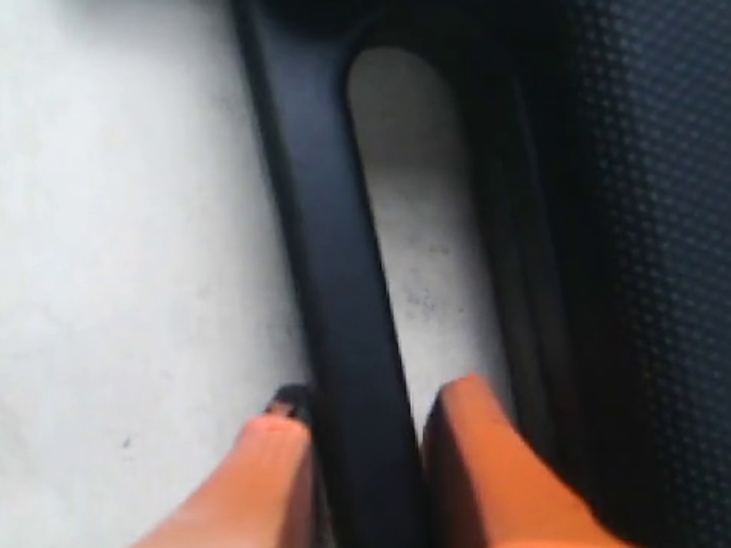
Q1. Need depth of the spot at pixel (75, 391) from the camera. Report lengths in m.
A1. I'd estimate 0.126m.

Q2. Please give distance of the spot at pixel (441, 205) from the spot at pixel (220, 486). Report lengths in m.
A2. I get 0.066m.

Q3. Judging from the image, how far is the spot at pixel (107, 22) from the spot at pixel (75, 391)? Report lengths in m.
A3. 0.061m or so.

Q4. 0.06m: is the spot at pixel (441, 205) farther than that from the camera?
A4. Yes.

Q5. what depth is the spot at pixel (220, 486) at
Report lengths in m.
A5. The camera is 0.086m from the spot at pixel (220, 486).

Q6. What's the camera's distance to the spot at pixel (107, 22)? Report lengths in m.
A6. 0.125m, roughly.

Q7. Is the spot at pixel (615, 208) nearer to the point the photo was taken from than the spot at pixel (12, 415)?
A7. Yes.

